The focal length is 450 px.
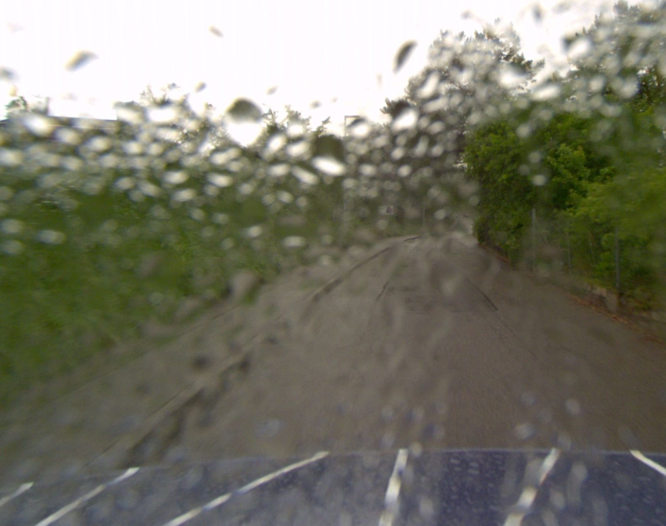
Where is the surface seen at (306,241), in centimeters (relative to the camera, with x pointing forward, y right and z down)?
(1764, -88, -86)

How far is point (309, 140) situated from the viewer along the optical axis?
28469 mm

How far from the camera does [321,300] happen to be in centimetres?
898

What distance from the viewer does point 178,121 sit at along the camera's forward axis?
21986 millimetres

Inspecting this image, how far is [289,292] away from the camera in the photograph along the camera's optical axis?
32.0 feet

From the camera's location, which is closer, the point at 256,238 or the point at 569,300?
the point at 569,300

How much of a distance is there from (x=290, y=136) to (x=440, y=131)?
12.1 meters

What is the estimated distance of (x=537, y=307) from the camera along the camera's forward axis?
302 inches

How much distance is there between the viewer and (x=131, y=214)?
385 inches

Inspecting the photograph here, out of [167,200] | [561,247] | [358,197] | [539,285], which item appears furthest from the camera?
[358,197]

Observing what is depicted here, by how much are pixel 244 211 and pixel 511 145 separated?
913 cm

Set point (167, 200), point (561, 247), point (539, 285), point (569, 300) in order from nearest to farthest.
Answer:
1. point (569, 300)
2. point (561, 247)
3. point (539, 285)
4. point (167, 200)

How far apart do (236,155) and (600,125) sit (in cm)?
2534

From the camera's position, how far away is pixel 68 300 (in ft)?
18.8

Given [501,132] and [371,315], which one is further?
[501,132]

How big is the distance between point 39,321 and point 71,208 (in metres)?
3.85

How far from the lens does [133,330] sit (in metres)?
5.99

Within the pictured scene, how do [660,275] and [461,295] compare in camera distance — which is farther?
[461,295]

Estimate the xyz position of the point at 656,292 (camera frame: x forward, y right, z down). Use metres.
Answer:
(6.03, 4.77, 0.45)

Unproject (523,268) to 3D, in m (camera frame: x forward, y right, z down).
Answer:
(11.60, 5.21, 0.15)

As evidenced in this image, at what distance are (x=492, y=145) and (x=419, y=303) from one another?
5.08 m

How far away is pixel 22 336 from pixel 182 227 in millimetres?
5458

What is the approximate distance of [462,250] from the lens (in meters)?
21.1
